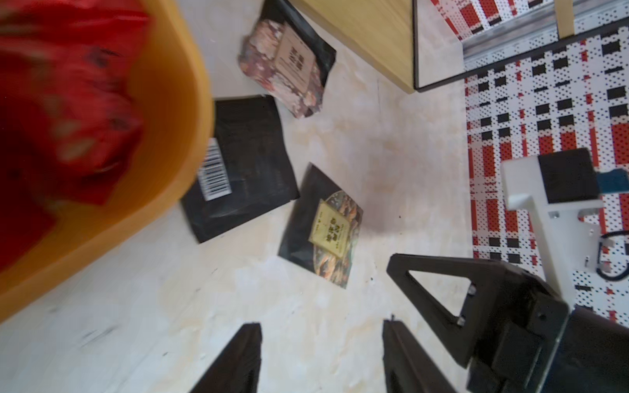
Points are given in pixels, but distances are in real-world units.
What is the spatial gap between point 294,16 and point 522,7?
1.823 feet

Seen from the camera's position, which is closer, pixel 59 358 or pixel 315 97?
pixel 59 358

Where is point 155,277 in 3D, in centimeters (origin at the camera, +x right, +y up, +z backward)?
(-8.8, -4.2, -14.8)

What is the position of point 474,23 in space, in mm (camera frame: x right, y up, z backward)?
(343, 347, -539)

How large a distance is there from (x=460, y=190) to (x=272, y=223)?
44.6cm

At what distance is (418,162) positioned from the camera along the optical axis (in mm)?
384

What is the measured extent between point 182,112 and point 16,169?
0.192ft

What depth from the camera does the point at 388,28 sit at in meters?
0.319

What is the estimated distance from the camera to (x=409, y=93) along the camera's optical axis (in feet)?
1.208

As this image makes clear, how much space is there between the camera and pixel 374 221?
0.977ft

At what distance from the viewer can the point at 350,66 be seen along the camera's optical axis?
0.278 m

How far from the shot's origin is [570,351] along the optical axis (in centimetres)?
14.4

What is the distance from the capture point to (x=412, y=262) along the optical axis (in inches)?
8.05

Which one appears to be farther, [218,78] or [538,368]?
[218,78]

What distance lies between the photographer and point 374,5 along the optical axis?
297 millimetres

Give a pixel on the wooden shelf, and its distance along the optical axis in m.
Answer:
(347, 9), 0.262 m

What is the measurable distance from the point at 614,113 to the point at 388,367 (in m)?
0.653

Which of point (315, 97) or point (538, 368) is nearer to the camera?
point (538, 368)
